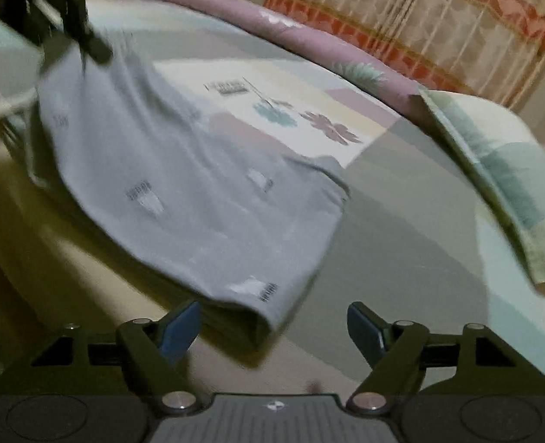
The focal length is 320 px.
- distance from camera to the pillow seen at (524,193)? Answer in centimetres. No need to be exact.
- Somewhere near 51 cm.
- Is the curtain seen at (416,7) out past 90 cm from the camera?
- yes
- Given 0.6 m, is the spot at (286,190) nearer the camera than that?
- yes
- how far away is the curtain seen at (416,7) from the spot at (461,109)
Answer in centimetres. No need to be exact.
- It's about 185 cm.
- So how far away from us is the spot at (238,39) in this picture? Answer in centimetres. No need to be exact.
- That's 84 cm.
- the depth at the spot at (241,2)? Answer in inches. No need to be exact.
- 43 in, roughly.
